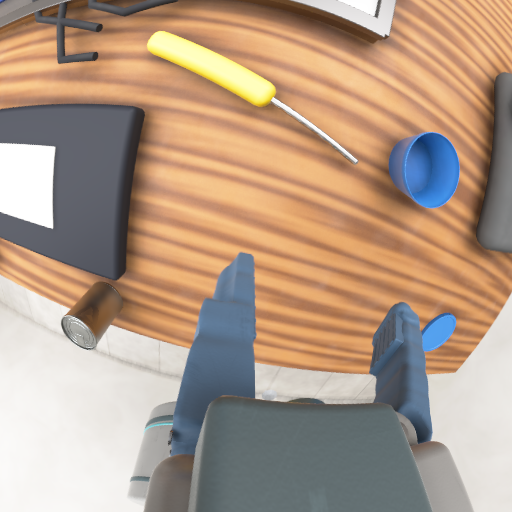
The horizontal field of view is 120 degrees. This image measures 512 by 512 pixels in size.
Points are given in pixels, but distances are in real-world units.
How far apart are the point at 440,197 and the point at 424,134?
0.262 ft

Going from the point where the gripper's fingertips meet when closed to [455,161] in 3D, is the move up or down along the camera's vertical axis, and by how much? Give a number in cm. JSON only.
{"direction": "up", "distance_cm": 12.6}

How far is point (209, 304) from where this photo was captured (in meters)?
0.088

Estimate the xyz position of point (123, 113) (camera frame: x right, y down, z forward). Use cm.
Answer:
(-13.9, -15.0, 20.0)

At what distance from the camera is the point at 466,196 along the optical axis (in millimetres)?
266

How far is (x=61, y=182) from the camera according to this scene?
0.742 ft

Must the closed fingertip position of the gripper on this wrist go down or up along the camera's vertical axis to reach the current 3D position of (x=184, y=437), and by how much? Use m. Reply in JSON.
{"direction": "down", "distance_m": 0.030}

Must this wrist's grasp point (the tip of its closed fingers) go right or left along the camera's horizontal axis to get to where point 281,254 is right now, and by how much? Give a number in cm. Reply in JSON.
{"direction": "right", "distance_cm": 3.6}

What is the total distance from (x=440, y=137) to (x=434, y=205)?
8.2 centimetres

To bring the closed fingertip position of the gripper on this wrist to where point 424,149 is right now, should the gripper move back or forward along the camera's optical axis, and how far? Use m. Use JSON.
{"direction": "forward", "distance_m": 0.091}

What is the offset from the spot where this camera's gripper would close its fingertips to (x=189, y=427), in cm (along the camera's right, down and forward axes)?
(-1.1, 2.7, -10.4)

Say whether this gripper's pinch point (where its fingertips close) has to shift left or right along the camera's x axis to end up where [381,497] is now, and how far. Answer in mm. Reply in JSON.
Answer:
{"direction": "right", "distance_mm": 20}

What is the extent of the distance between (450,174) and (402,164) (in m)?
0.085

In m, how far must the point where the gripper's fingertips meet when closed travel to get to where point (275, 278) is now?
0.172

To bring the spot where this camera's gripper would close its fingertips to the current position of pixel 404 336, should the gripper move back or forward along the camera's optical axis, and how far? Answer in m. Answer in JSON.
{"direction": "back", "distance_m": 0.043}

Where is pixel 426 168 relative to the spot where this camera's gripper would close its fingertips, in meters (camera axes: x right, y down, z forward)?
(0.229, -0.128, 0.102)

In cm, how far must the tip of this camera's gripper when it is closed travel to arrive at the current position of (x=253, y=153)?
16.4

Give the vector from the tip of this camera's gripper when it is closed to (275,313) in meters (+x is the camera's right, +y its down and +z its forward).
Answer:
(0.032, 0.069, 0.193)

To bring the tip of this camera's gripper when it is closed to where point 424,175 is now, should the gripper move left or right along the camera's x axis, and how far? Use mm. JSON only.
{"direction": "right", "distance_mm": 226}

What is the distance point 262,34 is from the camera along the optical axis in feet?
0.632
